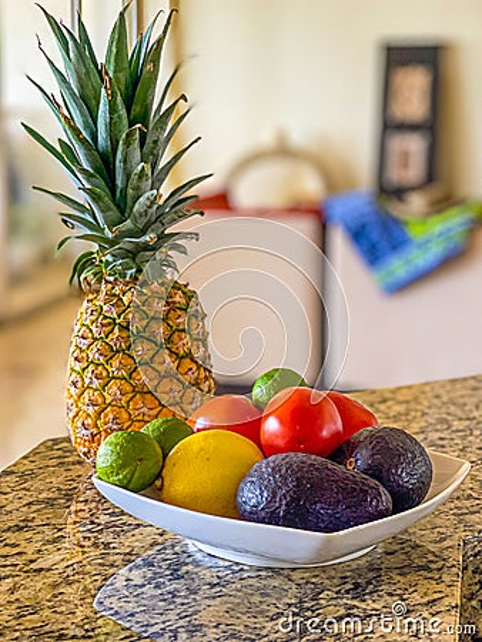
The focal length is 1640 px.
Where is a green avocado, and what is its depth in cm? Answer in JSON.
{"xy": [310, 494], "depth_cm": 120.6}
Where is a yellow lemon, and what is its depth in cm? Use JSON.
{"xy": [207, 471], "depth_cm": 125.6}
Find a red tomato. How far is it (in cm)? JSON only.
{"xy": [301, 423], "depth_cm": 129.3}
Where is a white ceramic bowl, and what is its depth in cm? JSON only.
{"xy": [283, 537], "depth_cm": 119.6}
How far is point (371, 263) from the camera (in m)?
3.69
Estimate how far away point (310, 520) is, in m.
1.20
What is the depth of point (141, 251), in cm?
147.2
